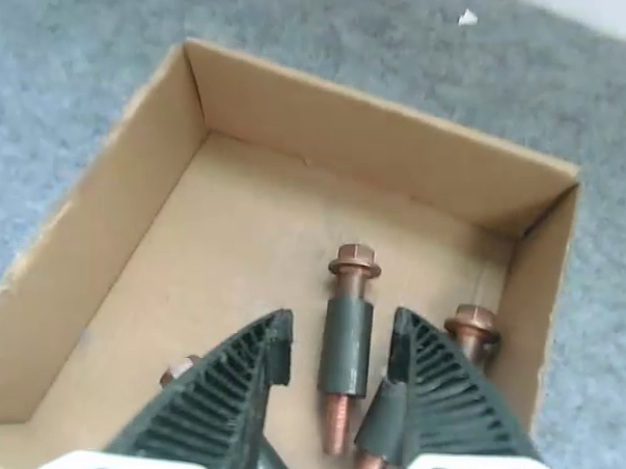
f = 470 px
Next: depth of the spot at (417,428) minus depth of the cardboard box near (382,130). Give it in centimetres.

Approx. -9.0 cm.

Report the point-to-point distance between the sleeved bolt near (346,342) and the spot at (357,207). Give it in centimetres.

Approx. 6.5 cm.

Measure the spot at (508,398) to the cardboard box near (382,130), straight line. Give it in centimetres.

Approx. 10.1 cm.

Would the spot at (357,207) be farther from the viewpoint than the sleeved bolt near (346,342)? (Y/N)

Y.

